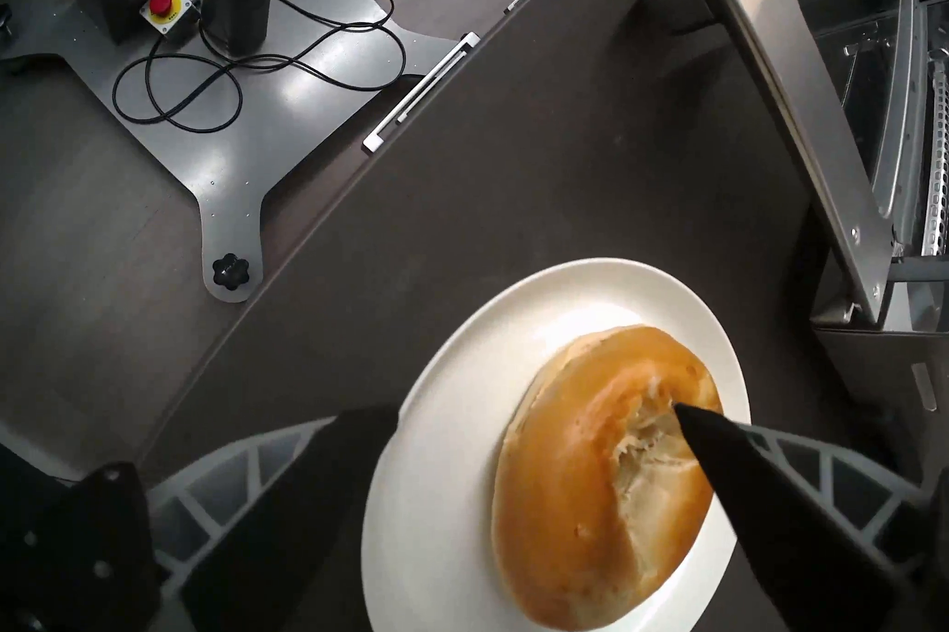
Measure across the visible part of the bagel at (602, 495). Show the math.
True size ≈ 10.0 cm
Opposite edges: (587, 630), (622, 327)
Size in the image = √((622 - 587)² + (630 - 327)²) = 305 px
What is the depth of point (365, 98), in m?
0.872
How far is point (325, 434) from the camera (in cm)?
8.8
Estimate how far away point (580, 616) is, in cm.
12.9
